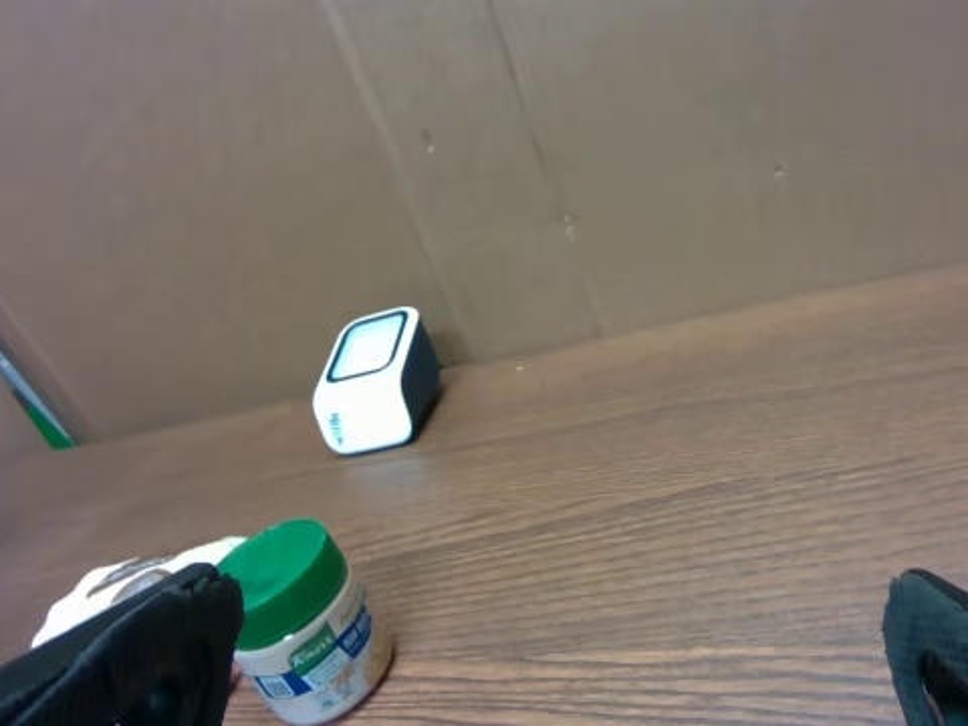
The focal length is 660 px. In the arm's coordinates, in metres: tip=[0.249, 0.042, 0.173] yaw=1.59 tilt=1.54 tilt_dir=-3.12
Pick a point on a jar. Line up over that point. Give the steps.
Jar: at (313, 646)
Where the gripper would land: below the image
Offset right in the image ≈ -0.174 m
Offset up in the image ≈ 0.145 m
Image right, in the arm's axes = (cos(yaw), sin(yaw)) = (cos(1.59), sin(1.59)) = (-0.019, 1.000)
Image up, in the arm's axes = (-sin(yaw), cos(yaw)) = (-1.000, -0.019)
Move = offset right · image right + offset up · image up = -0.174 · (-0.019, 1.000) + 0.145 · (-1.000, -0.019) = (-0.142, -0.177) m
Target = tip + move = (0.249, 0.042) + (-0.142, -0.177) = (0.107, -0.135) m
Length of the move = √((-0.142)² + (-0.177)²) = 0.227 m
Lined up to begin with (within 0.02 m)? 0.227 ≥ 0.02, so no
